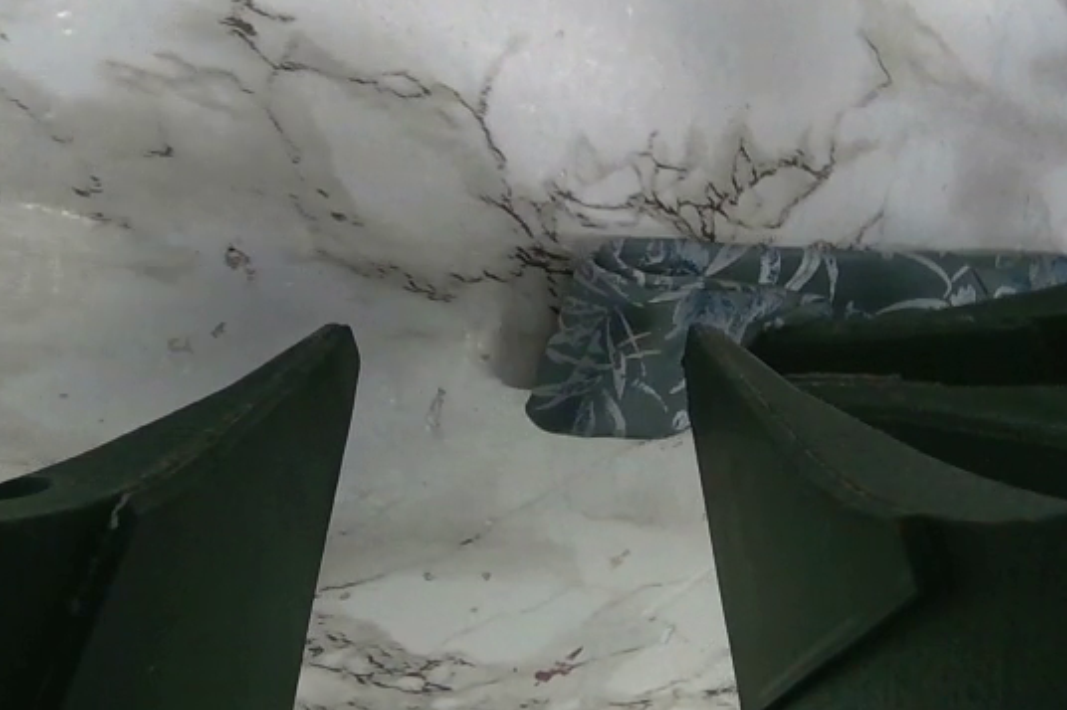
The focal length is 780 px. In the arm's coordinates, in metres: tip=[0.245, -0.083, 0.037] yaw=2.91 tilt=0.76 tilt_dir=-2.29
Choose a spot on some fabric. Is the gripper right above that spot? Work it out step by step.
Fabric: at (610, 378)
Going straight down, the gripper lands at: (477, 305)
Offset right in the image ≈ 0.021 m
Offset up in the image ≈ -0.012 m
Image right, in the arm's axes = (cos(yaw), sin(yaw)) = (cos(2.91), sin(2.91)) = (-0.973, 0.230)
Image up, in the arm's axes = (-sin(yaw), cos(yaw)) = (-0.230, -0.973)
Move = offset right × image right + offset up × image up = 0.021 × (-0.973, 0.230) + (-0.012) × (-0.230, -0.973) = (-0.018, 0.017) m
Target = tip + move = (0.245, -0.083) + (-0.018, 0.017) = (0.227, -0.066) m
Length of the move = √((-0.018)² + 0.017²) = 0.025 m
Lined up (within 0.02 m)? 0.025 ≥ 0.02, so no
